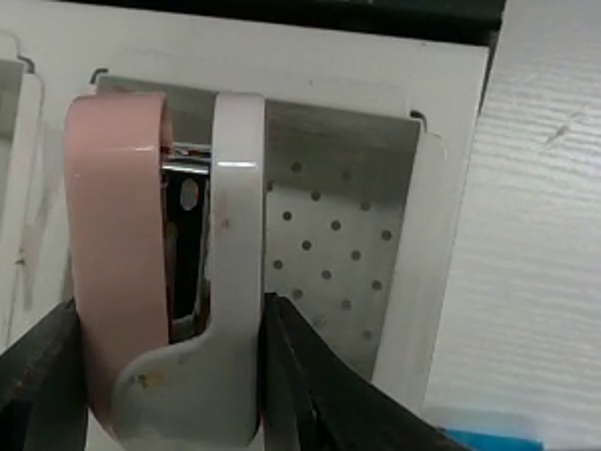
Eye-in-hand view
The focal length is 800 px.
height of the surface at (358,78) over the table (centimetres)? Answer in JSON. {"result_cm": 13.1}
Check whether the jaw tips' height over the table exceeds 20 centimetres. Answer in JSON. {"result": false}
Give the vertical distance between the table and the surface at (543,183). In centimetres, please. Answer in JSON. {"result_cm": 0.0}
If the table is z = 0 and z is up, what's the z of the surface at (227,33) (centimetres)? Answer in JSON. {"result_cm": 13.1}
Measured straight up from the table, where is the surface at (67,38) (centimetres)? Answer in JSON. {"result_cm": 13.1}
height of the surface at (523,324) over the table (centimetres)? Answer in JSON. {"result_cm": 0.0}
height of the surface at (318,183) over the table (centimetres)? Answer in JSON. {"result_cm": 2.5}
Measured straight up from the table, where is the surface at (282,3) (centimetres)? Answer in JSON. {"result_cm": 12.8}
